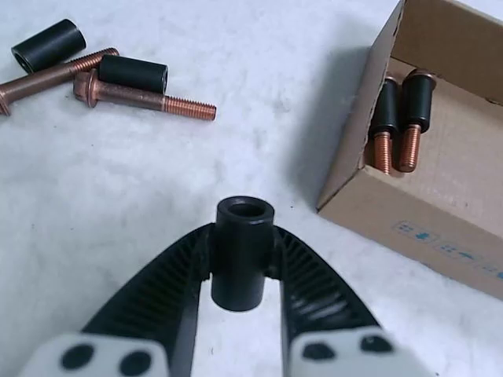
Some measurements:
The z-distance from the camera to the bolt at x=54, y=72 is 0.185 meters.
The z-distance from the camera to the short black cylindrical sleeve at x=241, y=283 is 0.123 meters.
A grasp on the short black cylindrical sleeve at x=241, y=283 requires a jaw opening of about 0.019 meters.
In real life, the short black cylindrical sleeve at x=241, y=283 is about 0.041 meters long.
